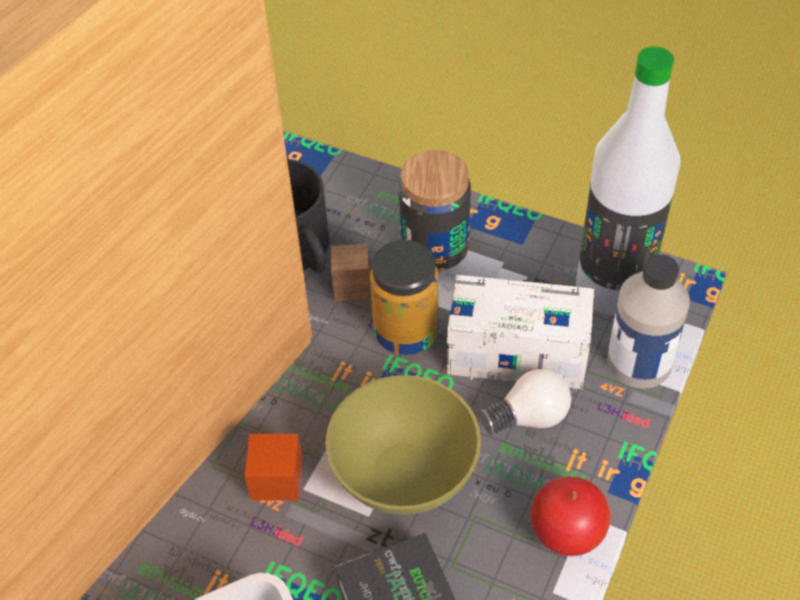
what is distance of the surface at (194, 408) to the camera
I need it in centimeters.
The surface at (194, 408) sits about 104.2 centimeters away.
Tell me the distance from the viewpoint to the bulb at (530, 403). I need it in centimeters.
107.8 centimeters.
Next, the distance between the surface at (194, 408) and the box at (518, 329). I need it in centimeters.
Just about 30.0 centimeters.
